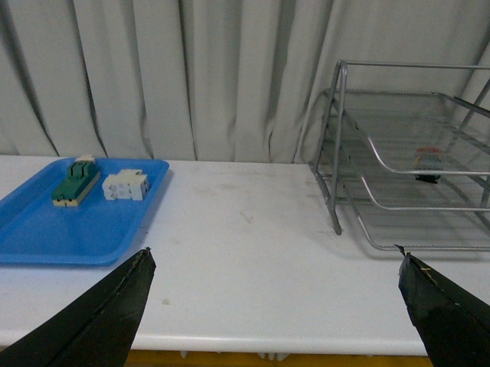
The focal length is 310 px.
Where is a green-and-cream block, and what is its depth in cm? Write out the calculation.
Pixel: (74, 181)
Opposite edges: (60, 206), (93, 160)
Size in the image = √((93 - 60)² + (206 - 160)²) = 57 px
Actual size ≈ 11.4 cm
Distance from the camera = focal length · actual size / size in the image = 310 · 11.4 / 57 = 62.0 cm
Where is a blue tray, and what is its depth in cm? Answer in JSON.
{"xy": [76, 222], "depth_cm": 53.1}
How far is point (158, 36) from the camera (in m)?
0.567
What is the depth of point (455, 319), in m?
0.075
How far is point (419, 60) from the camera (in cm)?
60.0
